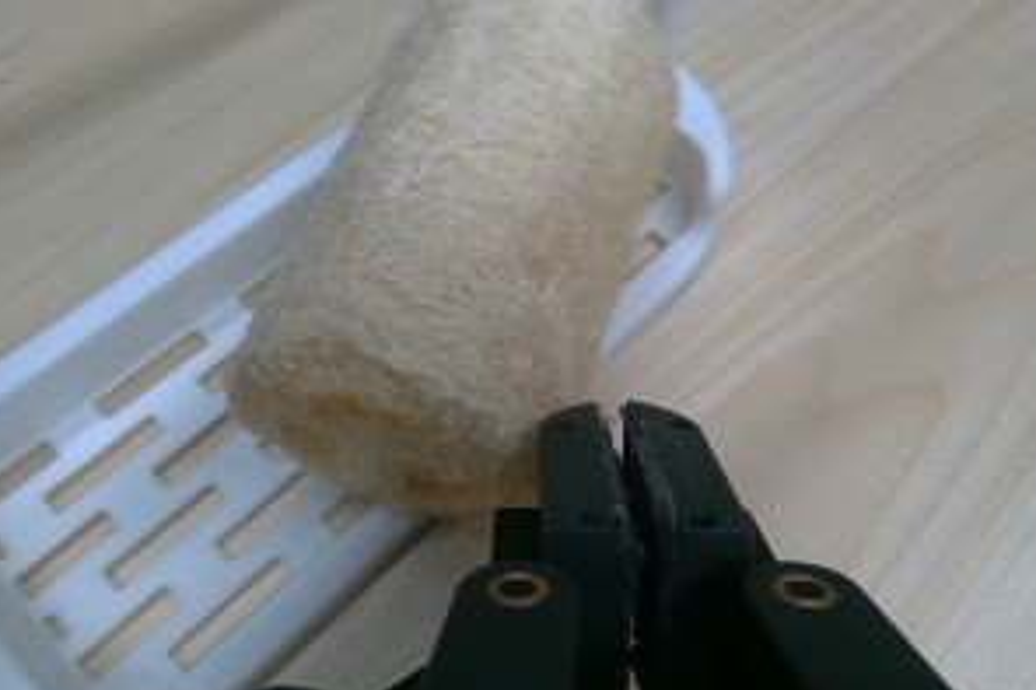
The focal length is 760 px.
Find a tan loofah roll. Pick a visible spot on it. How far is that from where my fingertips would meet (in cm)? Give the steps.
Where the fingertips would meet: at (611, 471), depth ≈ 11.4 cm
Tan loofah roll: at (460, 264), depth ≈ 10.5 cm
Forward = object depth - fingertip depth = 10.5 - 11.4 = -0.9 cm
Right of the fingertips ≈ -2.2 cm
Down from the fingertips ≈ -2.9 cm
Total distance = √(forward² + right² + down²) = √((-0.9)² + (-2.2)² + (-2.9)²) = 3.7 cm
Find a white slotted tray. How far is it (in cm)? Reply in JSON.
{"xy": [134, 509], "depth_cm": 13.0}
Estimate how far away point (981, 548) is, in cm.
13.6
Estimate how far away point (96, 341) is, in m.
0.129
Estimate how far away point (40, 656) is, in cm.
11.5
